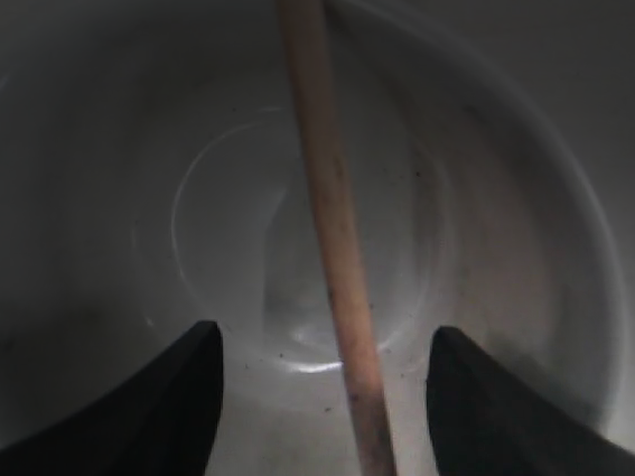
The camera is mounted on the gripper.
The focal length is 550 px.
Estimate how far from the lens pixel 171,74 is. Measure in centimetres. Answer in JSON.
{"value_cm": 11.5}
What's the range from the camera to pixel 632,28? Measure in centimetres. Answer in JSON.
{"value_cm": 11.4}
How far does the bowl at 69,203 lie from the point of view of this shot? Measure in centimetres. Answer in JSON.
{"value_cm": 13.3}
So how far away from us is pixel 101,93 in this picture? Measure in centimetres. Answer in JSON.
{"value_cm": 11.3}
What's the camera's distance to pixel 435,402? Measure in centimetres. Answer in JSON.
{"value_cm": 11.4}
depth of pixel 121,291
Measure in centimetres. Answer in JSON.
{"value_cm": 14.8}
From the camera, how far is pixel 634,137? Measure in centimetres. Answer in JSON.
{"value_cm": 12.2}
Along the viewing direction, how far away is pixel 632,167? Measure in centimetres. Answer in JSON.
{"value_cm": 12.4}
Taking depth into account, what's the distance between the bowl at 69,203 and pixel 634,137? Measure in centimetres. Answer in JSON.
{"value_cm": 13.0}
